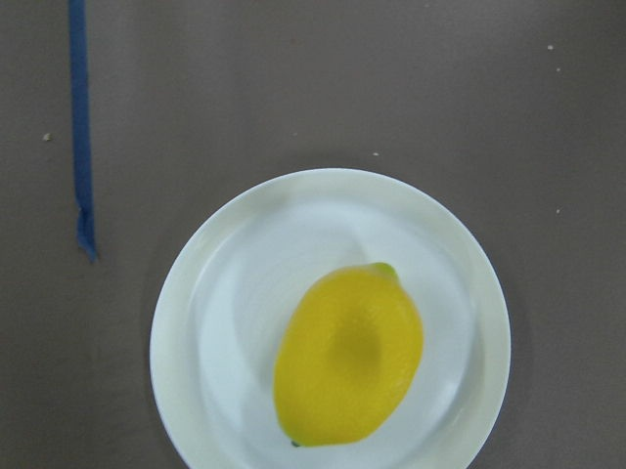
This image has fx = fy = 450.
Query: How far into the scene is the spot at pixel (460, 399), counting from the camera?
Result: 0.248 m
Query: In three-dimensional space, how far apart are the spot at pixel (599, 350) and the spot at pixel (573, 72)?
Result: 0.157 m
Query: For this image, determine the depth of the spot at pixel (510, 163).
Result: 0.255 m
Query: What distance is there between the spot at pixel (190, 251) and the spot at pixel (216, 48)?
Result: 0.114 m
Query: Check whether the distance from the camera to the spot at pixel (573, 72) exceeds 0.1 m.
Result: Yep
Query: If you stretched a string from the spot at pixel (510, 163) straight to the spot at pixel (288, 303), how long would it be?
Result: 0.147 m
